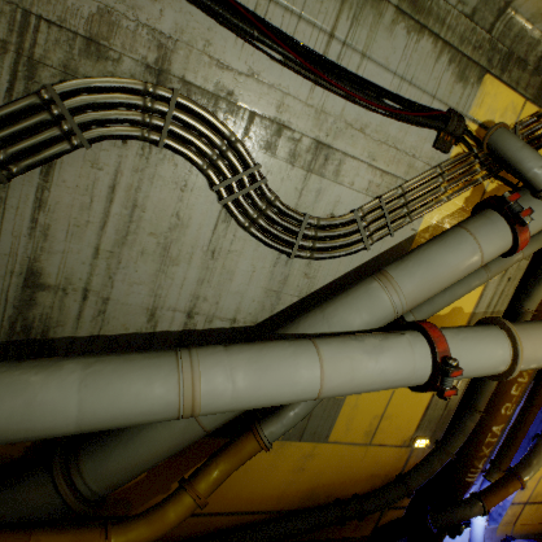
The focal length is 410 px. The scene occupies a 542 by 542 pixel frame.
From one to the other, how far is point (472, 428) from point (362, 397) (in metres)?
1.82

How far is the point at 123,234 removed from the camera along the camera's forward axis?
3.58 m

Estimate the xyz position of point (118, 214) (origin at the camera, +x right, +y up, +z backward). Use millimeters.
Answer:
(-1208, 451, -3525)

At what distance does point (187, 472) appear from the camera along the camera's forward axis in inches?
179

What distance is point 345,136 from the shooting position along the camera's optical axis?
3.84m

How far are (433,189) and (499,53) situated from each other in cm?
147

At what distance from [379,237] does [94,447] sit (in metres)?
3.17

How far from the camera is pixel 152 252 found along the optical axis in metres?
3.69

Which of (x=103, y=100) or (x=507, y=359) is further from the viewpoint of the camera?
(x=507, y=359)

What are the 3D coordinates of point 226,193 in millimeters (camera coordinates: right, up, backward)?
(-361, 654, -3623)

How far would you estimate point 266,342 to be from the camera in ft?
10.6

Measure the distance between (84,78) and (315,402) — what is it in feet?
10.7

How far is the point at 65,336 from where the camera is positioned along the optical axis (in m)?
3.72

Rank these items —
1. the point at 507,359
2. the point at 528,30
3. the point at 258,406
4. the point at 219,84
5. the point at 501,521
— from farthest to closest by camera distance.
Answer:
1. the point at 501,521
2. the point at 528,30
3. the point at 507,359
4. the point at 219,84
5. the point at 258,406

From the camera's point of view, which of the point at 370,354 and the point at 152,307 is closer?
the point at 370,354

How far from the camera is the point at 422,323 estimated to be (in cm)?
361

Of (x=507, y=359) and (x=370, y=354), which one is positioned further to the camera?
(x=507, y=359)

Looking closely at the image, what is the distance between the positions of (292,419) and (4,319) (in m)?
2.54

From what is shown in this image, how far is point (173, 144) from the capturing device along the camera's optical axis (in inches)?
133

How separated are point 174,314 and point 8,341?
1.29 m

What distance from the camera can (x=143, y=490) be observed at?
4.45 m

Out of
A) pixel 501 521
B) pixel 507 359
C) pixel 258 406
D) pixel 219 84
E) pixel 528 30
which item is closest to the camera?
pixel 258 406

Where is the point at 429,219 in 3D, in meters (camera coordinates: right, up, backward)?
(1.76, 0.56, -4.40)
